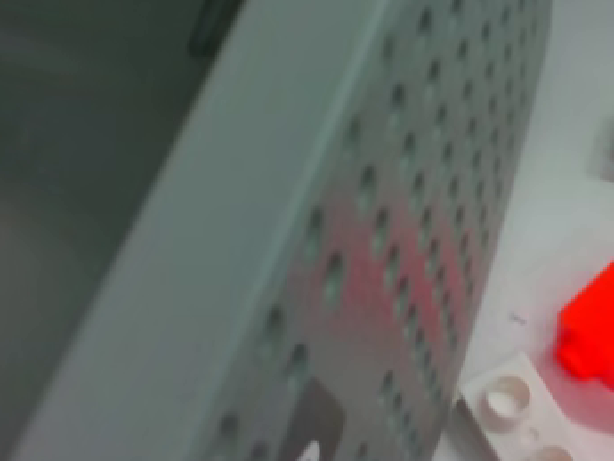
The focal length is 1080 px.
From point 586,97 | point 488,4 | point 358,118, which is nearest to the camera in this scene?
point 358,118

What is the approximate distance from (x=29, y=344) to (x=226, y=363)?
18.3cm

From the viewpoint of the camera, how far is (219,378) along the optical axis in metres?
0.069

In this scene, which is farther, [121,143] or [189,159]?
[121,143]

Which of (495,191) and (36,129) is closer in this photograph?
(495,191)

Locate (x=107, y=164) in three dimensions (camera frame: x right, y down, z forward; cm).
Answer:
(-4.7, -1.6, 25.9)

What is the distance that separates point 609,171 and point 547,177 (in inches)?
0.55

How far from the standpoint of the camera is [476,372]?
225 millimetres

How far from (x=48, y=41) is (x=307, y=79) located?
21.3 centimetres

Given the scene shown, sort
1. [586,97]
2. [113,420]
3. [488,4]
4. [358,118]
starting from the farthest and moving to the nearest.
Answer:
[586,97] → [488,4] → [358,118] → [113,420]

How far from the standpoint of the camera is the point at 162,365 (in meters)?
0.070

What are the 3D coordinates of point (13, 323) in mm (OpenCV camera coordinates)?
(-64, 20, 246)

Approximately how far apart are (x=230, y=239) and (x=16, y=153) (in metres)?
0.203

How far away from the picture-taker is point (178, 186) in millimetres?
75

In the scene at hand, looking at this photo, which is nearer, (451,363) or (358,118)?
(358,118)

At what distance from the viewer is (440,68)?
0.431 feet

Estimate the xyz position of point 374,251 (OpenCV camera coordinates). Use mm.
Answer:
(8, 2, 123)

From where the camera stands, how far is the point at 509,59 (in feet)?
0.592

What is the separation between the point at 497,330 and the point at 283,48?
0.527ft

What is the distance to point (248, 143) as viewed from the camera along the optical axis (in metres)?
0.075

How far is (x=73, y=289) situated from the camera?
24.7 cm

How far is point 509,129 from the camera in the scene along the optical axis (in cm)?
20.1
